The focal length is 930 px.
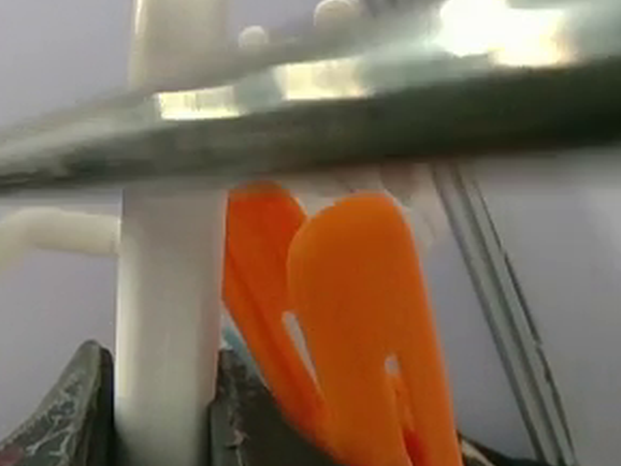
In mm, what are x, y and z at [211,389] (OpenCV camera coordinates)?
(-12, 19, 112)

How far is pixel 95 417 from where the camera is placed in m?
0.11

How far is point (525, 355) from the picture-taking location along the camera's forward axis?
97.3 centimetres

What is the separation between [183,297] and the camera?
0.365 feet

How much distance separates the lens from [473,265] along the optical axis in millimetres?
948

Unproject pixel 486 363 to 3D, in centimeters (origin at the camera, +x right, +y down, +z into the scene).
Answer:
(17.7, 13.5, 98.5)

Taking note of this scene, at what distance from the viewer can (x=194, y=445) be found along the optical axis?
0.11m

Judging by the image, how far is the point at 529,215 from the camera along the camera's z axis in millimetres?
840

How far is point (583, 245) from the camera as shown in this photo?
0.77 meters

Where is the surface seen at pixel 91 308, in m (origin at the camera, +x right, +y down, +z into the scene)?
(-0.213, 0.073, 0.881)

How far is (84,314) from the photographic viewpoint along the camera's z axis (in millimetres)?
880

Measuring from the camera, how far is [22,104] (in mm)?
830

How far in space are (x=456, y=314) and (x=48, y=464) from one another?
0.90 m

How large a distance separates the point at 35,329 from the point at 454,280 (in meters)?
0.42
